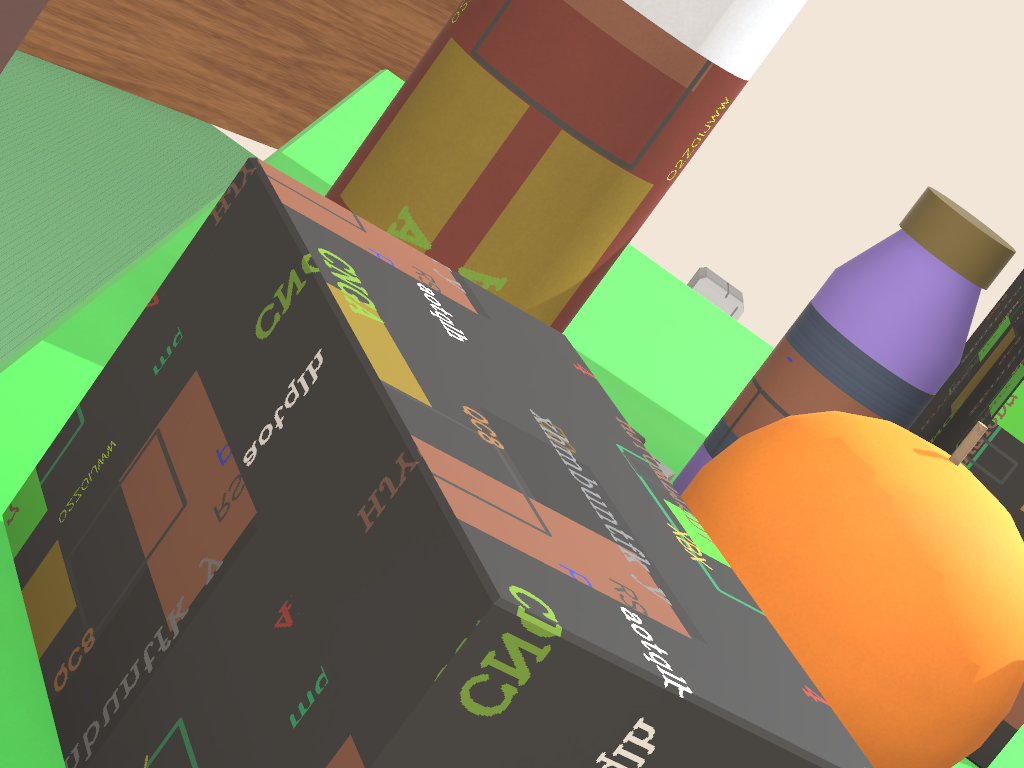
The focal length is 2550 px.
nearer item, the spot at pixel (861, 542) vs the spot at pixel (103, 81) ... The spot at pixel (861, 542).
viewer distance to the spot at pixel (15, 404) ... 0.46 meters.
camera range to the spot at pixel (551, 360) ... 0.40 meters.
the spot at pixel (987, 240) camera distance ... 0.69 meters.
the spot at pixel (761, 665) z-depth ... 0.33 meters.
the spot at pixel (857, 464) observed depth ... 0.52 meters.
